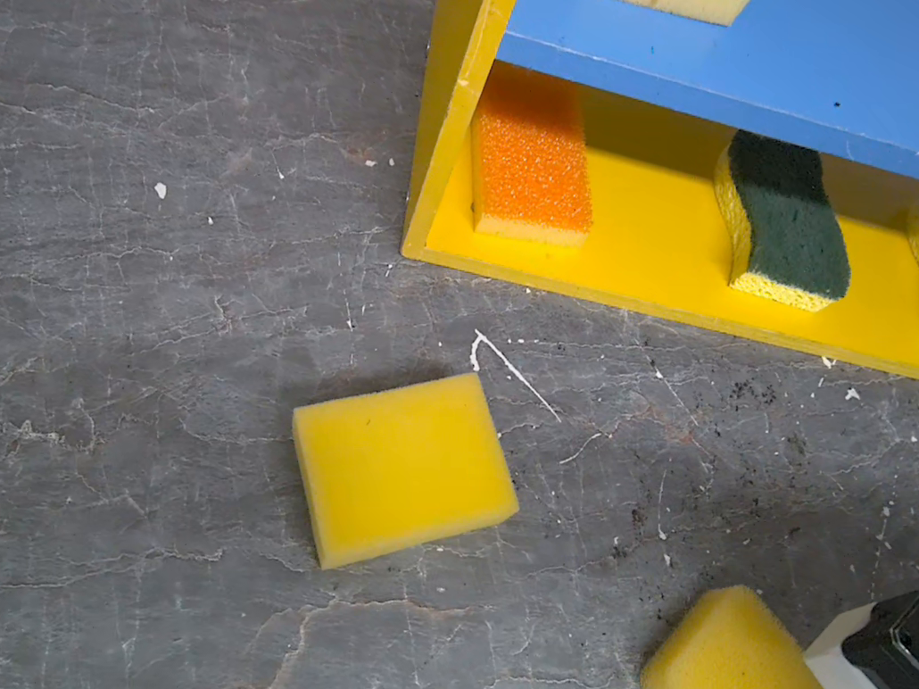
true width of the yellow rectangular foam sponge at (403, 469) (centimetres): 9.9
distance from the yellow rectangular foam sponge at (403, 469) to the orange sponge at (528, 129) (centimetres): 22.5
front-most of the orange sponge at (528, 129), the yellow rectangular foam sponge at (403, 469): yellow rectangular foam sponge
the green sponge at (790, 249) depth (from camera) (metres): 0.377
